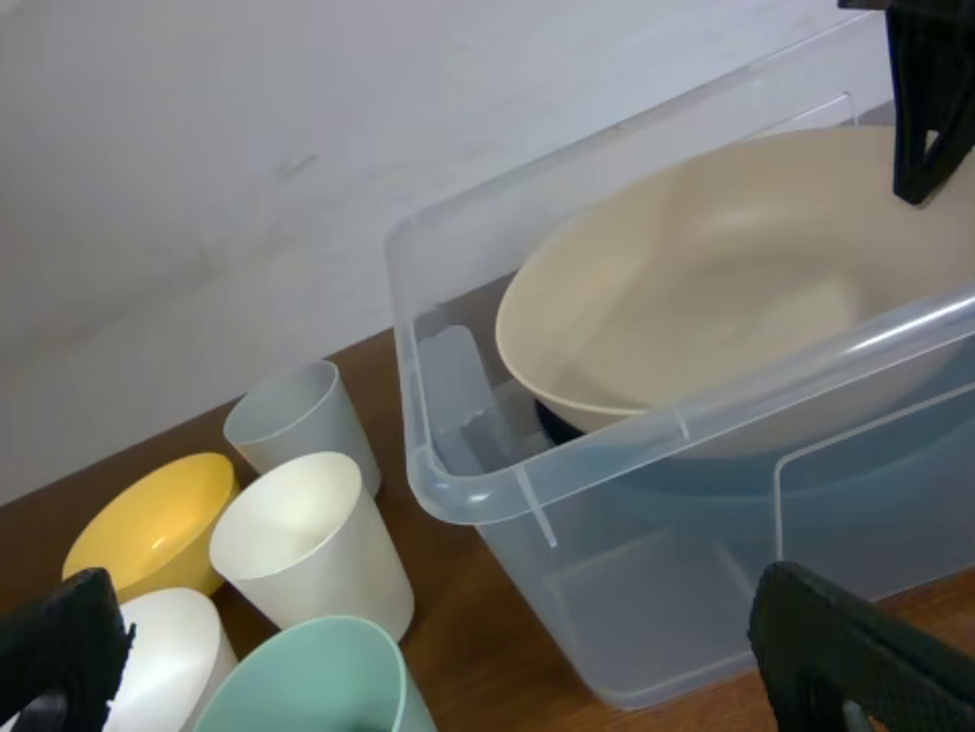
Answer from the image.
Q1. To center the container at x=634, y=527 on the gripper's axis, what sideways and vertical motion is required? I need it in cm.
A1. 5.4 cm right / 5.1 cm down

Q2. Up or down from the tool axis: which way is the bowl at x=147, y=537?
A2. down

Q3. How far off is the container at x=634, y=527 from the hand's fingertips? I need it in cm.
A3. 10.8 cm

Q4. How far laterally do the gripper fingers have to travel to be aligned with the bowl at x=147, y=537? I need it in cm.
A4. 20.6 cm left

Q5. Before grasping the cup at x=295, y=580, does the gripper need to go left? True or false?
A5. true

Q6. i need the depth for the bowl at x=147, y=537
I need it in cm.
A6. 45.3 cm

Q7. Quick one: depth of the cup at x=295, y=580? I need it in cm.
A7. 26.3 cm

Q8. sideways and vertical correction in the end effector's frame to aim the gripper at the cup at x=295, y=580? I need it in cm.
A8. 6.0 cm left / 12.0 cm down

